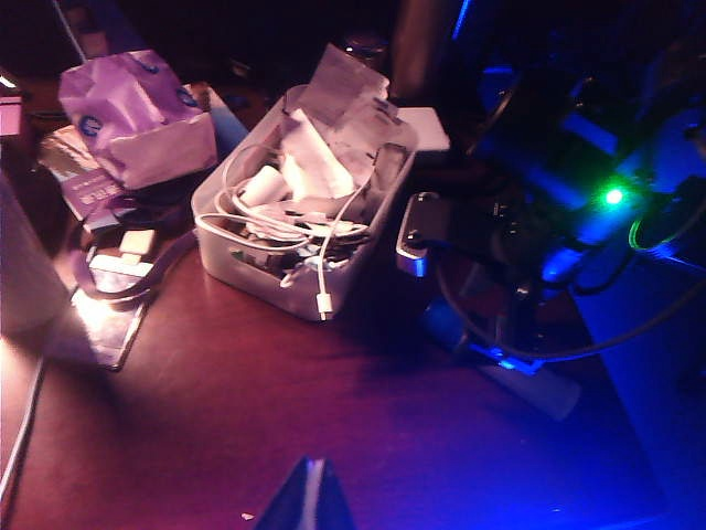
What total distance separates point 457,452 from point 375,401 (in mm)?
81

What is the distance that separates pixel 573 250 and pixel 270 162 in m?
0.30

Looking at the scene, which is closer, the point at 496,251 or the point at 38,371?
the point at 496,251

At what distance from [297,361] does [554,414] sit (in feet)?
0.78

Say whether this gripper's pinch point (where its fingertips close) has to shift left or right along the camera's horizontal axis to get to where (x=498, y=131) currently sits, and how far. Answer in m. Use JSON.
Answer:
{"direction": "right", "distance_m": 0.089}

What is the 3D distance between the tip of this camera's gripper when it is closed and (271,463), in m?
0.33

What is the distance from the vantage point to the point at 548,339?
50.6 cm

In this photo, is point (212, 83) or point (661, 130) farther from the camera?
point (212, 83)

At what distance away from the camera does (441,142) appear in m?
0.61

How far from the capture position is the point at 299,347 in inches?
18.16

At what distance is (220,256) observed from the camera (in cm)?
45.2

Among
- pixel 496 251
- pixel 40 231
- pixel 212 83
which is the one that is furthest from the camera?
pixel 212 83

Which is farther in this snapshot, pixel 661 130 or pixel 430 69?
pixel 430 69

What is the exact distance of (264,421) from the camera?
41.8 cm

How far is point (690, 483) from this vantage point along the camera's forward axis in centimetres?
121.3

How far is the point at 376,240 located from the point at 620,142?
285mm

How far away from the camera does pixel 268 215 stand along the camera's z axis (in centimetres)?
45.8

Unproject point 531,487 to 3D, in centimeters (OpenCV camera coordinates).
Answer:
(14.1, 18.5, 42.1)

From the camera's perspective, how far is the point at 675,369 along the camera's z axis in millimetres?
1391

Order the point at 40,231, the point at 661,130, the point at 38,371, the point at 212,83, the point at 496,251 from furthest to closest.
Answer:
the point at 212,83
the point at 40,231
the point at 38,371
the point at 496,251
the point at 661,130

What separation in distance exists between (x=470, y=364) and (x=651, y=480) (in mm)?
180

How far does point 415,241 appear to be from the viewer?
0.37 metres

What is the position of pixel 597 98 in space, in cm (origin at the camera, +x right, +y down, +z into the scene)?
(13.5, -9.6, 28.9)

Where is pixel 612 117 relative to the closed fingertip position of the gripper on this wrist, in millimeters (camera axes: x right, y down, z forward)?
(150, -122, 189)

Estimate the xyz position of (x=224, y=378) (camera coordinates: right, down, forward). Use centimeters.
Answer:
(-11.9, 9.7, 43.3)

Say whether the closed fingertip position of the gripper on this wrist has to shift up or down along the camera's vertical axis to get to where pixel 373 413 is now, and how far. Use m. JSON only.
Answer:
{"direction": "down", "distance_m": 0.090}

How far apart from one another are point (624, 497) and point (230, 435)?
33.6 centimetres
